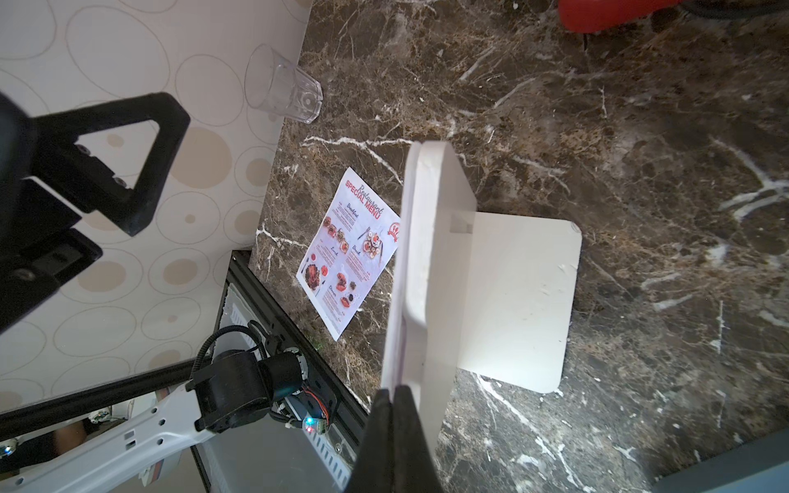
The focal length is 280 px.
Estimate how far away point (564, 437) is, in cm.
24.7
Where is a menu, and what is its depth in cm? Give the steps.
Position in the image: (354, 242)
Edge pixels: (319, 314), (377, 195)
Size in pixels = sqrt((377 - 319)^2 + (314 - 195)^2) = 132 px
Actual size ≈ 20.6 cm
Depth = focal length * actual size / size in pixels = 280 * 20.6 / 132 = 43.7 cm
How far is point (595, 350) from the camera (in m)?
0.234
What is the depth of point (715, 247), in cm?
19.4
